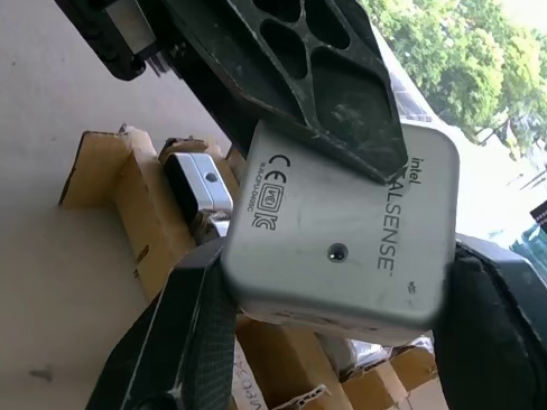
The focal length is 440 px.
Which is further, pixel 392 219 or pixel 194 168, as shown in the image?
pixel 194 168

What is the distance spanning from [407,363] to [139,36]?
20.6cm

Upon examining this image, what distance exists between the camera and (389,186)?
8.7cm

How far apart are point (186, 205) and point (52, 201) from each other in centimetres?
8.1

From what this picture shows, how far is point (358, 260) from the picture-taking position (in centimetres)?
8.3

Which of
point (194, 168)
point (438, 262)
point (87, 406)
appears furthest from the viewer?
point (194, 168)

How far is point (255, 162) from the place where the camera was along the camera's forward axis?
91 millimetres

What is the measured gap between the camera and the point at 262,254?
0.276 ft

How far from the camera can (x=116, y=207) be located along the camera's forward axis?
0.802 ft

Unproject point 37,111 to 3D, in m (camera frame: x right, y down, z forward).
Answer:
(-0.137, -0.055, 0.263)

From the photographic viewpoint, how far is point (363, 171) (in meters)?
0.088

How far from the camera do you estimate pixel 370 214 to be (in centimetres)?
8.6

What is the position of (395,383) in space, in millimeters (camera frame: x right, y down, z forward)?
(61, 90, 217)

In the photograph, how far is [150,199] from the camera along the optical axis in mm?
206

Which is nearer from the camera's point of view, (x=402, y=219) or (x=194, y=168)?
(x=402, y=219)

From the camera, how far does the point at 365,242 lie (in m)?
0.084

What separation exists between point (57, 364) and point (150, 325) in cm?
14.7

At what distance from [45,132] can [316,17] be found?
0.220 metres

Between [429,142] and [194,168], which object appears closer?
[429,142]

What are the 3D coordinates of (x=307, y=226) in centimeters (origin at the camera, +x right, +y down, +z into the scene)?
(0.7, 0.4, 8.6)

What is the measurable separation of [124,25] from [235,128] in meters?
0.033

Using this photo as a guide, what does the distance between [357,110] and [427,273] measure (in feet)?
0.109

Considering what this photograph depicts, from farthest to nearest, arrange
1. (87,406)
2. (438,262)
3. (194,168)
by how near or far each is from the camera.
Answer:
(194,168)
(438,262)
(87,406)
